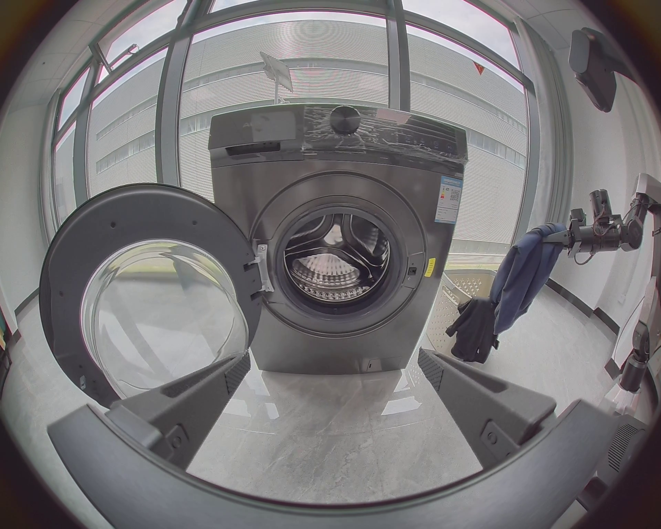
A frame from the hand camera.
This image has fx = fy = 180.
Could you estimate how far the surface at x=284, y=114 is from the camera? around 285mm
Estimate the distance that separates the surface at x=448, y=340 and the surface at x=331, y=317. around 535mm
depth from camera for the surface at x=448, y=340 around 632mm
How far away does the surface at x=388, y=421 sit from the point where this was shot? around 460mm
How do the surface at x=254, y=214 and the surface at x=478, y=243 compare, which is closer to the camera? the surface at x=254, y=214
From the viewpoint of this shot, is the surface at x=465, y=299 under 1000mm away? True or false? true
